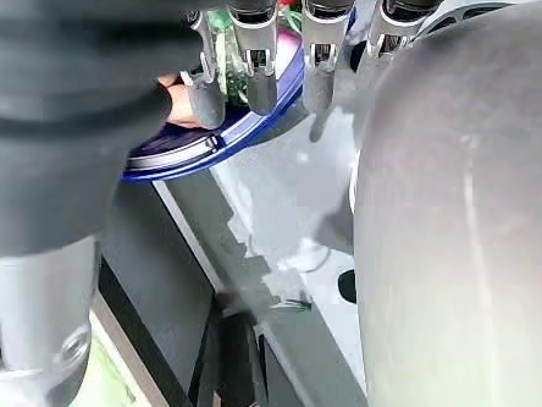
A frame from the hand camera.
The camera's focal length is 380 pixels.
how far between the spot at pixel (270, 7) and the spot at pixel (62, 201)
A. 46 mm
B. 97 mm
B.
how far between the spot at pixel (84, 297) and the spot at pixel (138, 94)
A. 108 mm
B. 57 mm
B.
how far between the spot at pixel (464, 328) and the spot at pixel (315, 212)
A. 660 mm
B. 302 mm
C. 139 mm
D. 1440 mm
A.
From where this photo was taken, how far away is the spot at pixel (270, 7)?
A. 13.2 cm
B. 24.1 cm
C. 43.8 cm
A.
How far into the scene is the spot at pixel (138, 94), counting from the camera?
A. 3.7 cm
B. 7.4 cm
B.
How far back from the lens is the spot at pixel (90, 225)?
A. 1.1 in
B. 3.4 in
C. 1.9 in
B.
